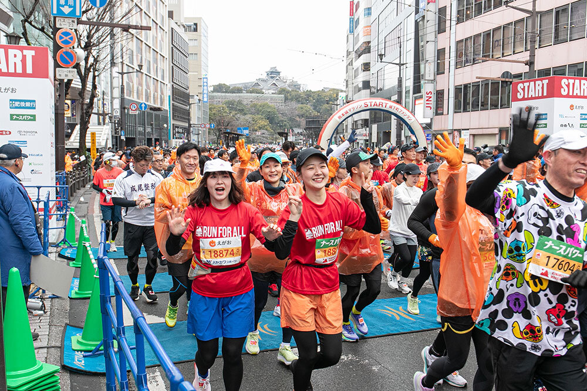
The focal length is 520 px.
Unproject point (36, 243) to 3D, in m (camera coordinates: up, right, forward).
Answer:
(-0.46, -2.47, 5.01)

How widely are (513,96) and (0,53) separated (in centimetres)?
1556

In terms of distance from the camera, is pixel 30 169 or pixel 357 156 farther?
pixel 30 169

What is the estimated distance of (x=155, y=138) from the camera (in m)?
66.8

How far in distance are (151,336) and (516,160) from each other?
195 cm

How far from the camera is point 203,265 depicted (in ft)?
12.8

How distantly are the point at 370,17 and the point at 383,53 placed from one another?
52.3 ft

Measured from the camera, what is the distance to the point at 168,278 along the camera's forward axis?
27.7 feet

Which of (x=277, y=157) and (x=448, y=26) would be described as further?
(x=448, y=26)

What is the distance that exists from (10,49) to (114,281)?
27.6 feet

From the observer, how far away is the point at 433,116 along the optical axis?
4281 centimetres

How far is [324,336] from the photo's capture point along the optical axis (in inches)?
155

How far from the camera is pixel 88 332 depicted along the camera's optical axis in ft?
16.9

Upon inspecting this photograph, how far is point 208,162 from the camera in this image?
13.3 feet

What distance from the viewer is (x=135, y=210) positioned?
7246mm

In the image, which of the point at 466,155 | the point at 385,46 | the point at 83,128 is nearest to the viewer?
the point at 466,155

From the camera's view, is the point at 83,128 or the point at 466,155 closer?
the point at 466,155

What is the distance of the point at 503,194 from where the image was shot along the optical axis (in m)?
2.92

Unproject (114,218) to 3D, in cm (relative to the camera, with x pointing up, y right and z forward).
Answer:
(-46, -358, 1041)

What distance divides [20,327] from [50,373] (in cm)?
45

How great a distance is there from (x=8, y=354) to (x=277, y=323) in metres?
3.03

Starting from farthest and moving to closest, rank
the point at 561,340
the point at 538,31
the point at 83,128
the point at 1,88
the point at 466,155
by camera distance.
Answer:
the point at 538,31 → the point at 83,128 → the point at 1,88 → the point at 466,155 → the point at 561,340

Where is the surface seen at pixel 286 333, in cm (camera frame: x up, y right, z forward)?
(-133, -7, 502)
